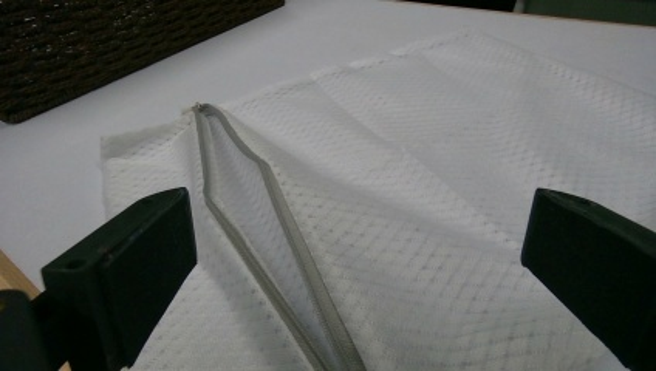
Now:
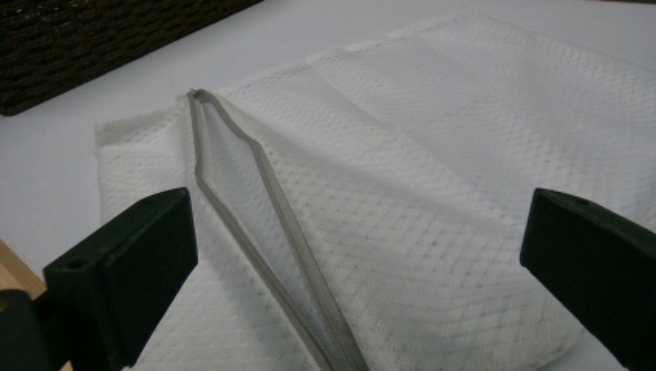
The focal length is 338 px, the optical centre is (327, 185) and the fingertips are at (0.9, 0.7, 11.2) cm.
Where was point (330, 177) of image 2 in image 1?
[338, 198]
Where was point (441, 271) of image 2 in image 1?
[449, 296]
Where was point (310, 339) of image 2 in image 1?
[319, 364]
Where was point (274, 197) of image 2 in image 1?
[282, 218]
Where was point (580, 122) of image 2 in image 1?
[581, 146]
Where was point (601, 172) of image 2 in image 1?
[602, 197]
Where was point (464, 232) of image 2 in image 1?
[470, 256]
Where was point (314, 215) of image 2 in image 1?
[323, 238]
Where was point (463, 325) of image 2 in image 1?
[471, 353]
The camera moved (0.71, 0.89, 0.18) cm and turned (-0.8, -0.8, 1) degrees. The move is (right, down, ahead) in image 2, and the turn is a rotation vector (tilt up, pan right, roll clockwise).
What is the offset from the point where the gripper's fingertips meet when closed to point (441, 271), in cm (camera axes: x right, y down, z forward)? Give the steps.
In image 1: (449, 296)
Lens distortion: small
Corrected for the turn = (449, 296) rotated by (0.8, 0.8, -1) degrees = (456, 289)
Disparity in y = 289 - 271 = 18 px
Pixels from centre = 289 - 185 = 104 px
Depth = (focal length × move down - pixels from centre × move ahead) / disparity = (338 × 0.89 - 104 × 0.18) / 18 = (300.82 - 18.72) / 18 = 282.1 / 18 = 15.7 cm
Right of the camera = (x - centre x) × depth / focal length = (441 - 327) × 15.7 / 338 = 5.3 cm
Down from the camera = (y - centre y) × depth / focal length = (271 - 185) × 15.7 / 338 = 4.0 cm
Offset = (right, down, depth) - fingertips = (5.3, 4.0, 15.7) - (0.9, 0.7, 11.2) = (4.4, 3.3, 4.5) cm
Would closing now pinch that exact spot? no
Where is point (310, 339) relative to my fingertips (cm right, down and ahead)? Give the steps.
In image 1: (319, 364)
Lens distortion: small
Corrected for the turn = (319, 364) rotated by (0.8, 0.8, -1) degrees = (327, 358)
Disparity in y = 358 - 339 = 19 px
Pixels from centre = 358 - 185 = 173 px
Depth = (focal length × move down - pixels from centre × move ahead) / disparity = (338 × 0.89 - 173 × 0.18) / 19 = (300.82 - 31.14) / 19 = 269.68 / 19 = 14.2 cm
Right of the camera = (x - centre x) × depth / focal length = (310 - 327) × 14.2 / 338 = -0.7 cm
Down from the camera = (y - centre y) × depth / focal length = (339 - 185) × 14.2 / 338 = 6.5 cm
Offset = (right, down, depth) - fingertips = (-0.7, 6.5, 14.2) - (0.9, 0.7, 11.2) = (-1.6, 5.8, 3.0) cm
Would closing now pinch that exact spot? no
